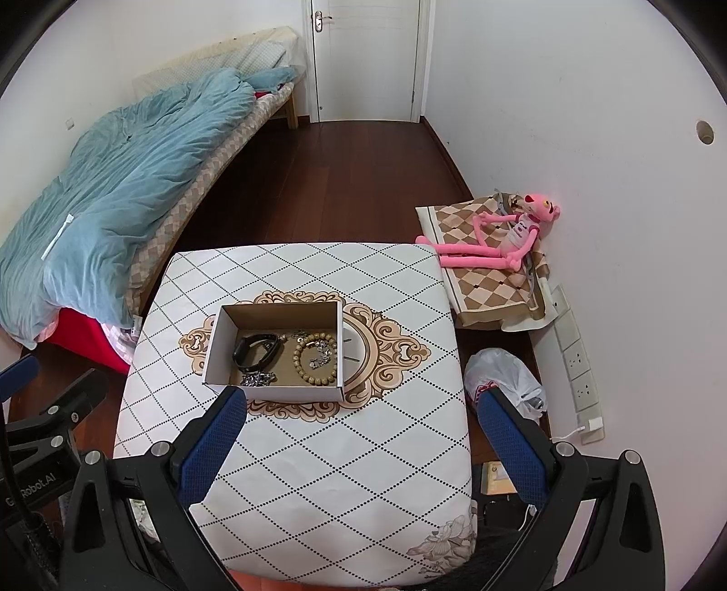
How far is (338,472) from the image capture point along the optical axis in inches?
12.41

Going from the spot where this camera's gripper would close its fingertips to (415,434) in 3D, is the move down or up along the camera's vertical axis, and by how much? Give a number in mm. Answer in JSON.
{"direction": "down", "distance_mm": 131}

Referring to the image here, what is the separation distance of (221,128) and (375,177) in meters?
0.914

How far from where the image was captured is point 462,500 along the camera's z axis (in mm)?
289

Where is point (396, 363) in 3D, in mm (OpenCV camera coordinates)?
(51, 79, 401)

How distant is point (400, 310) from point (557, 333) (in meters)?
0.546

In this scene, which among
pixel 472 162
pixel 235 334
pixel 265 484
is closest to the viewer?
pixel 265 484

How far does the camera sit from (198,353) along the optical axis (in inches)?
15.87

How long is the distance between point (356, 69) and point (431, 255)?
208.7cm

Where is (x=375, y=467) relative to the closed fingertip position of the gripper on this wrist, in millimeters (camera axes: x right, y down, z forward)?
(16, 167, 191)

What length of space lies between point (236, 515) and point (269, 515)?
4.9cm

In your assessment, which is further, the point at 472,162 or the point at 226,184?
the point at 226,184

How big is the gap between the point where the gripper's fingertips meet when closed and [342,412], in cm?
25.5

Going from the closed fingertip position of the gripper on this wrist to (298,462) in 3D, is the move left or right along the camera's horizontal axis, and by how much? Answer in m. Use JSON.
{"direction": "left", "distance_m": 0.084}

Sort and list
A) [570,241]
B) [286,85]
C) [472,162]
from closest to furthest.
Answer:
[570,241] < [472,162] < [286,85]

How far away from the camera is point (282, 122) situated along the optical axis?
6.409ft

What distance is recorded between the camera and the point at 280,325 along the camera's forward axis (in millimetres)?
412

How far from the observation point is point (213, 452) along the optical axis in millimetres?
77

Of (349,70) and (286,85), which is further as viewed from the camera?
(349,70)

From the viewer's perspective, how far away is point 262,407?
361mm

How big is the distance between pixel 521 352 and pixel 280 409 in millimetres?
793

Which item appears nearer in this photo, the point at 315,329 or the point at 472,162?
the point at 315,329

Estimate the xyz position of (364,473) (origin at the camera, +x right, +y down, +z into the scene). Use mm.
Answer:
(3, 210, 315)

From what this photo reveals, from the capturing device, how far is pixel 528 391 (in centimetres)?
62.6

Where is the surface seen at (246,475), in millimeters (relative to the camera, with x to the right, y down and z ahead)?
(-154, 223, 306)

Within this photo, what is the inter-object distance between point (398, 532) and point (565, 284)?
0.721 metres

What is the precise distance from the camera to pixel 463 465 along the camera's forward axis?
316 millimetres
